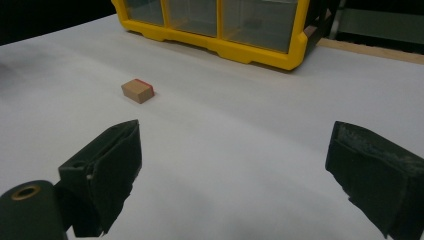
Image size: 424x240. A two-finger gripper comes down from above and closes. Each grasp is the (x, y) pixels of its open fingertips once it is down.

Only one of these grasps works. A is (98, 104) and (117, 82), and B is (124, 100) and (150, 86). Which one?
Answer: B

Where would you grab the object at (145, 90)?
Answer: [[122, 106], [154, 82]]

